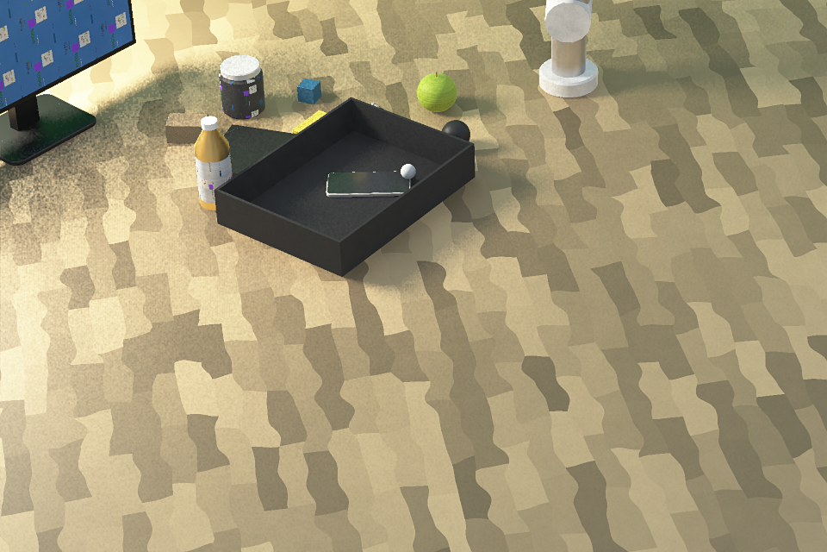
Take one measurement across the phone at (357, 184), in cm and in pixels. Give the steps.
Physical size ≈ 15.8 cm
Endpoints: (326, 185), (410, 183)
Size in pixels = √((410 - 326)² + (185 - 183)²) = 84 px
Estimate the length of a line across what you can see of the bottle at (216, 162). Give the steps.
Physical size ≈ 6.2 cm
Endpoints: (196, 164), (230, 161)
Size in pixels = √((230 - 196)² + (164 - 161)²) = 34 px
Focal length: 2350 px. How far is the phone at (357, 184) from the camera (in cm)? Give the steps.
Distance = focal length · physical size / size in pixels = 2350 · 15.8 / 84 = 442.0 cm
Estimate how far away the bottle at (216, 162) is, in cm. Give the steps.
Distance = focal length · physical size / size in pixels = 2350 · 6.2 / 34 = 428.5 cm
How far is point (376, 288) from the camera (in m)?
4.190
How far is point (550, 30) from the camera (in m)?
4.619
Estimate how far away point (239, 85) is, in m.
4.625
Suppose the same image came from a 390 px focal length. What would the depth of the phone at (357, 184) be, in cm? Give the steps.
Distance = focal length · physical size / size in pixels = 390 · 15.8 / 84 = 73.4 cm
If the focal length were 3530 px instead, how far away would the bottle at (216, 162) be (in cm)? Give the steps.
Distance = focal length · physical size / size in pixels = 3530 · 6.2 / 34 = 643.7 cm
